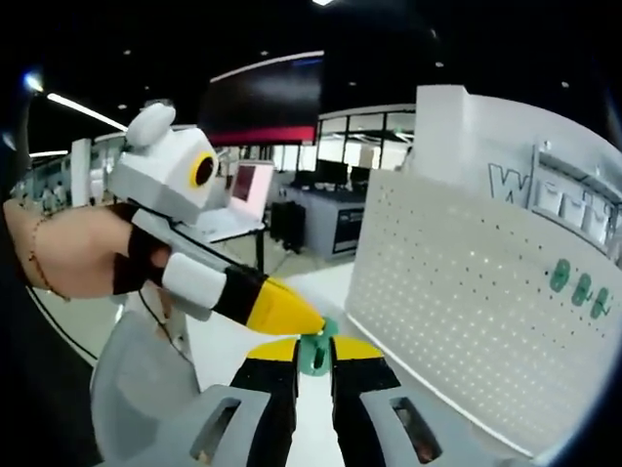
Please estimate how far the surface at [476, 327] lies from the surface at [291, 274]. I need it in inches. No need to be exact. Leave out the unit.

81

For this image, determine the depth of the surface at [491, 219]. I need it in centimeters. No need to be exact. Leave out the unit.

21

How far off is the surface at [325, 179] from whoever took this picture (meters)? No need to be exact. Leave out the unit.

2.99

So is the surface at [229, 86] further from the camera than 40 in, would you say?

No.

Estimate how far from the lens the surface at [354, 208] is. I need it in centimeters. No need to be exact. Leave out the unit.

255

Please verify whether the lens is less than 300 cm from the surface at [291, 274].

Yes.

